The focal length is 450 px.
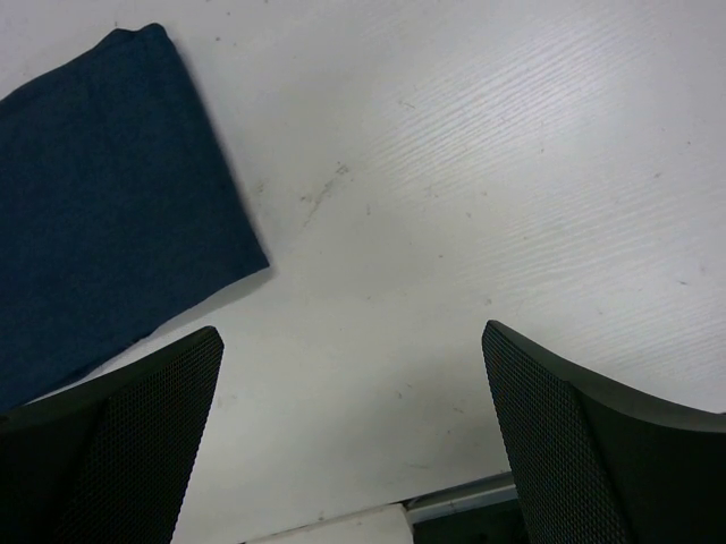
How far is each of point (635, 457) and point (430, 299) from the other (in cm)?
24.4

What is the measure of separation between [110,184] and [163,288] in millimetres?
91

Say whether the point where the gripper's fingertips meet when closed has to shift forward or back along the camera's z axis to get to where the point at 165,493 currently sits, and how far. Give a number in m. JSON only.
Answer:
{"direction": "back", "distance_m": 0.042}

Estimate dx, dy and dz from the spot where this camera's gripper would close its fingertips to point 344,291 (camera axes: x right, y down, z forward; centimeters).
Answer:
(-1.1, -0.4, 17.3)

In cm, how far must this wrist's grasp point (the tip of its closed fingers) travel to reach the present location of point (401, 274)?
16.5

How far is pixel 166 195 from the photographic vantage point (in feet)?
1.10

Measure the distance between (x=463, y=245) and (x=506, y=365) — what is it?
0.18 m

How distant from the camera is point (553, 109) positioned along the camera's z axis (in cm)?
27.7

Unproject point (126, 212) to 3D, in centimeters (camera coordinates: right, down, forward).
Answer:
(-18.4, -4.4, 34.4)

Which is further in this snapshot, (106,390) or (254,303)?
(254,303)

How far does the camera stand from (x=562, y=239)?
0.28m

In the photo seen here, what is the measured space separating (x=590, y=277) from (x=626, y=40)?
0.14 metres

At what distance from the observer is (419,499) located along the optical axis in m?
0.33

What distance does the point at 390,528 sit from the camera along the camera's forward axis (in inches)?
12.92

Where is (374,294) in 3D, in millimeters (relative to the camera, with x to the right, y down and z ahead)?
(6, 17, 316)

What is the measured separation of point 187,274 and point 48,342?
0.15 metres

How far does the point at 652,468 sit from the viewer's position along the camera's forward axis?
60 millimetres

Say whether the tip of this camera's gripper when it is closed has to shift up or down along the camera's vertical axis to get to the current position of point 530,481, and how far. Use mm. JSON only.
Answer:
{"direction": "down", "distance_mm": 31}

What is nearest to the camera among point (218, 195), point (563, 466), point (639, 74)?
point (563, 466)

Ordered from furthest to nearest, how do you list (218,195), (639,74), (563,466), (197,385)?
(218,195), (639,74), (197,385), (563,466)

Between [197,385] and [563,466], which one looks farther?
[197,385]

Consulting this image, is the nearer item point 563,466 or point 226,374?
point 563,466

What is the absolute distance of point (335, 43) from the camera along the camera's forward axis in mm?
307

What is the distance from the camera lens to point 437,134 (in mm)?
296

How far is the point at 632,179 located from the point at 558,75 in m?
0.08

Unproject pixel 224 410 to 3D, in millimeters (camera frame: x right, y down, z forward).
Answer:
(-113, 112, 356)

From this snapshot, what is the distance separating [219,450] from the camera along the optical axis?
1.183 feet
